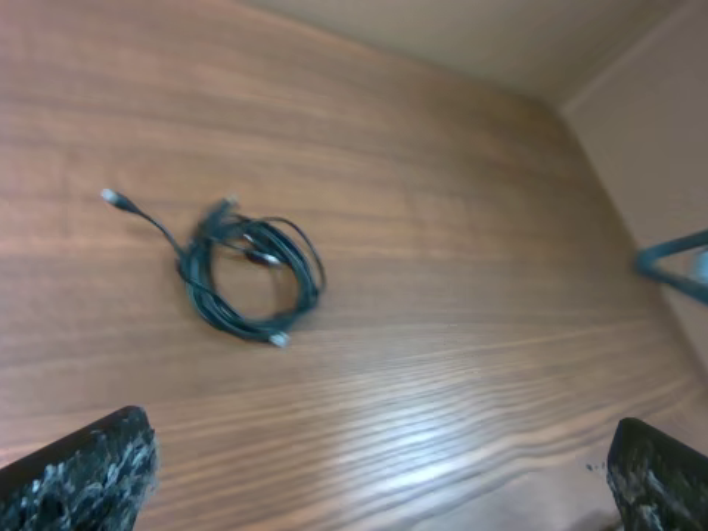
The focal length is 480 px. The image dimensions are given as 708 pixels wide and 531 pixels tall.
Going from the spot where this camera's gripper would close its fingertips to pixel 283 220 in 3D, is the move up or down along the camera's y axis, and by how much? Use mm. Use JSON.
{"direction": "up", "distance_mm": 80}

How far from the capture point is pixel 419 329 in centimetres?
51.6

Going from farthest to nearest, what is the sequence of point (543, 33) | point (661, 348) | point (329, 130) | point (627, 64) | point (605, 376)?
point (627, 64)
point (543, 33)
point (661, 348)
point (605, 376)
point (329, 130)

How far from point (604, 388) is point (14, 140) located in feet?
2.336

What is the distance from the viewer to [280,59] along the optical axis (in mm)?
620

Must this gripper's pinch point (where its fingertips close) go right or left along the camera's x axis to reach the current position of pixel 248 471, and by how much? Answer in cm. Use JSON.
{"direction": "left", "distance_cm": 8.4}

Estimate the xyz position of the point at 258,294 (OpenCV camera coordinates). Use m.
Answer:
(-0.085, 0.026, 0.440)

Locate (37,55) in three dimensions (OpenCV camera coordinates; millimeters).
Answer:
(-282, -188, 446)

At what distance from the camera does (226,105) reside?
0.534 meters

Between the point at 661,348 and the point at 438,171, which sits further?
the point at 661,348

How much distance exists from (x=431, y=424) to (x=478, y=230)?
300 mm

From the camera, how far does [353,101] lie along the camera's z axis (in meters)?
0.655

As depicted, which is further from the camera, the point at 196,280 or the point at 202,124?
the point at 202,124

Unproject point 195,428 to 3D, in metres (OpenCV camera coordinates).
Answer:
(-0.116, 0.120, 0.360)

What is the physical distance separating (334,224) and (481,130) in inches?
16.25

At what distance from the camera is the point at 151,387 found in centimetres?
35.9

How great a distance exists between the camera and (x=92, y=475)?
7.9 centimetres

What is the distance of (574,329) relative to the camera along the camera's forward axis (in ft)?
2.180

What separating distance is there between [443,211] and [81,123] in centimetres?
41.7

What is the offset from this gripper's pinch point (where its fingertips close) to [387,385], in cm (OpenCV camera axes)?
(2.7, 8.2, 36.5)

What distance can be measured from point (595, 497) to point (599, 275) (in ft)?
1.248

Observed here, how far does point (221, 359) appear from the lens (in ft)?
1.295

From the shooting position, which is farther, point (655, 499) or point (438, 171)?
point (438, 171)

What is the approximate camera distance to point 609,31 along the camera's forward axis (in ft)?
2.862

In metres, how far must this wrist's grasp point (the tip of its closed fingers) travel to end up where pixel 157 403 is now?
0.307

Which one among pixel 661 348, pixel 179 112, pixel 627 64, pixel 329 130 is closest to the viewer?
pixel 179 112

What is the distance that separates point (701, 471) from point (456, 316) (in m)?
0.495
